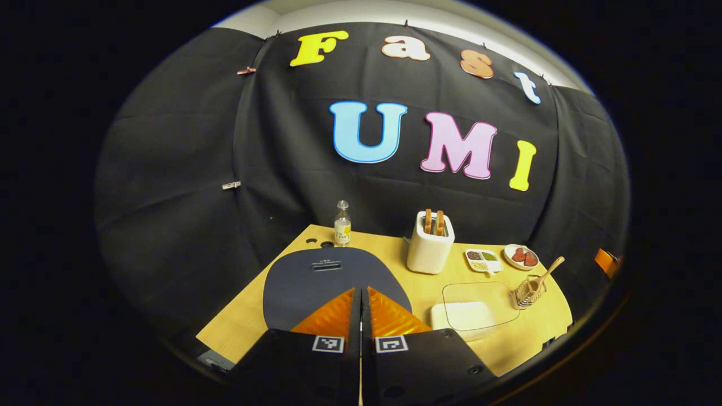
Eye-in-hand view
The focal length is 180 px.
Q: In the actual world, the pale wood-grain table at <248, 315> is how far from pixel <216, 188>? Answer in a sentence.
A: My estimate is 63.9 cm.
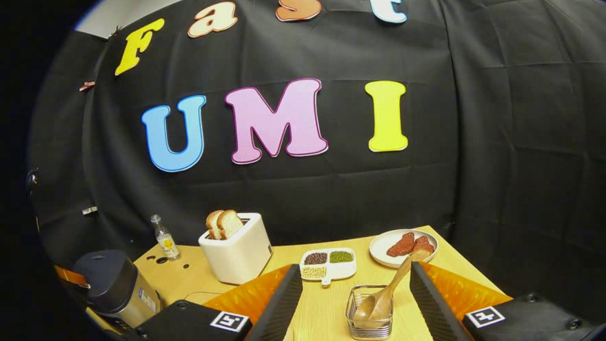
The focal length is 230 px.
Q: In the actual world, pixel <316, 188> is how far from pixel <391, 324>? Answer in a sentence.
A: My estimate is 61.0 cm.
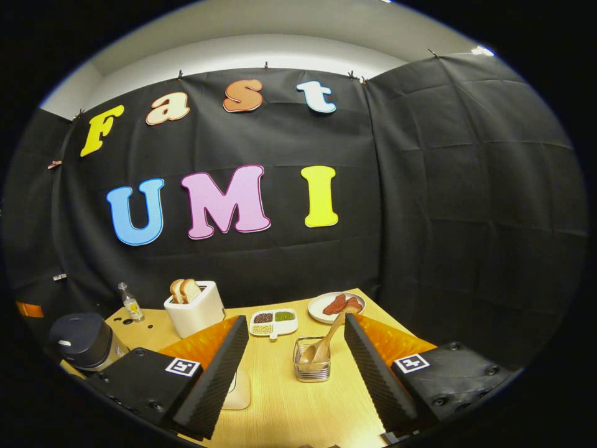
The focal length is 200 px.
Q: In the actual world, pixel <275, 270> is how far from pixel <454, 173>? Answer in a sentence.
A: My estimate is 99.0 cm.
